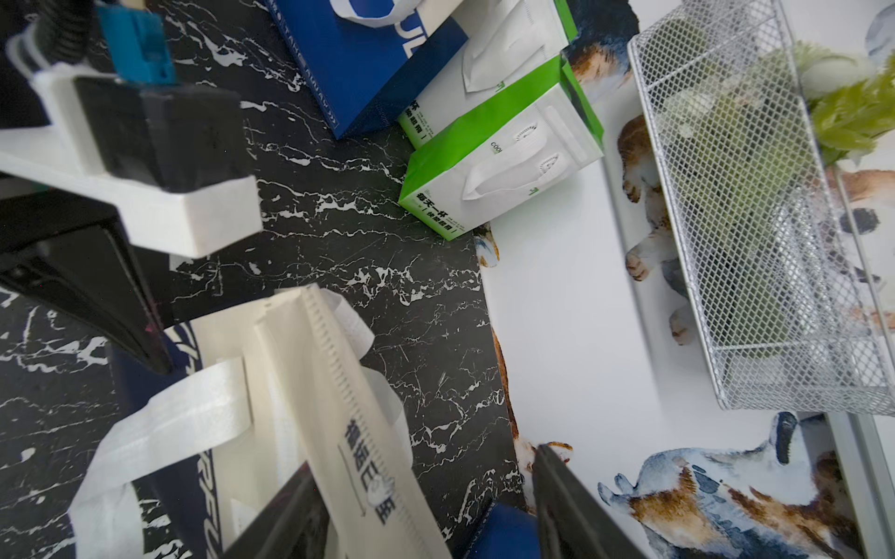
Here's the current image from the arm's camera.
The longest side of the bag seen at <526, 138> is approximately 27 cm.
